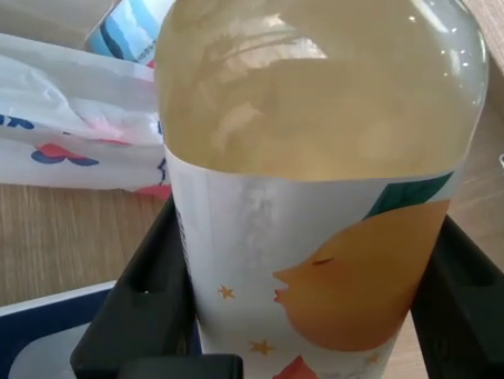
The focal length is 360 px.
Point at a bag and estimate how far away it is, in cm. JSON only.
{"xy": [32, 111], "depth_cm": 15.5}
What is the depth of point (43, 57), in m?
0.167
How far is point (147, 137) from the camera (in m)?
0.190
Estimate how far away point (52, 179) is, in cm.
19.5
